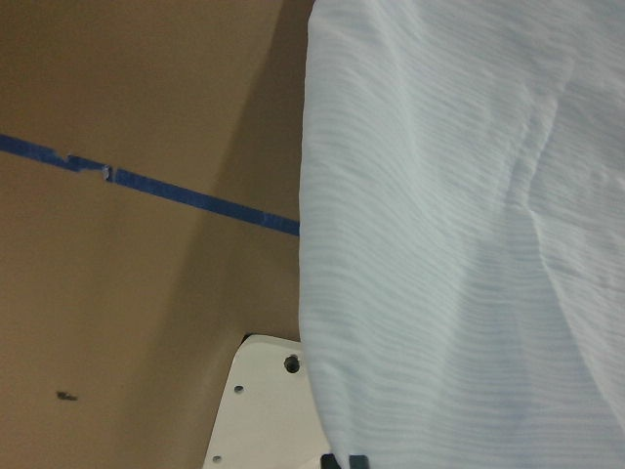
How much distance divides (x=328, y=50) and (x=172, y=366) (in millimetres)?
233

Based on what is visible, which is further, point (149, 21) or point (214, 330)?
point (214, 330)

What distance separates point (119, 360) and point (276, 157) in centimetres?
17.6

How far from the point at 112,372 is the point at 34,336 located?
56mm

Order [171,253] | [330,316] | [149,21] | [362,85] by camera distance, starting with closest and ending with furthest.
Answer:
[330,316] < [362,85] < [149,21] < [171,253]

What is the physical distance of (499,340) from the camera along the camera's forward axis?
0.278 meters

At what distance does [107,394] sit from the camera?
0.318m

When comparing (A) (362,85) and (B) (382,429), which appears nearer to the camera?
(B) (382,429)

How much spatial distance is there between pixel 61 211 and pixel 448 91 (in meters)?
0.257

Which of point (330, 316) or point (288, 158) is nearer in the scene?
point (330, 316)

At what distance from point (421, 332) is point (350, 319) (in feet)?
0.225

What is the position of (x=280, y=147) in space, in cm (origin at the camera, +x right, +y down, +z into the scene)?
(-2.1, -5.8, 29.5)

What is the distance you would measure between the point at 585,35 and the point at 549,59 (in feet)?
0.091

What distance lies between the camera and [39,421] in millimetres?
315

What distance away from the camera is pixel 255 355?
31.7cm

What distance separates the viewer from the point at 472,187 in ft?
0.961

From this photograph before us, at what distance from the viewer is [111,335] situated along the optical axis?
308 mm

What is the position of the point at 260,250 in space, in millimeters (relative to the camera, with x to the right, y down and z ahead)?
(-36, 9, 307)

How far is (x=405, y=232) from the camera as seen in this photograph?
0.816 ft

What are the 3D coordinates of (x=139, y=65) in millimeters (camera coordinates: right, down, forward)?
(-105, -103, 273)

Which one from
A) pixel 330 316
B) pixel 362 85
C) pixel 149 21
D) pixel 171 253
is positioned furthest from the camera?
pixel 171 253

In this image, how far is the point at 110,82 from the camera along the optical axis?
10.78 inches

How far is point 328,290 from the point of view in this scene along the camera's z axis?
0.628 feet
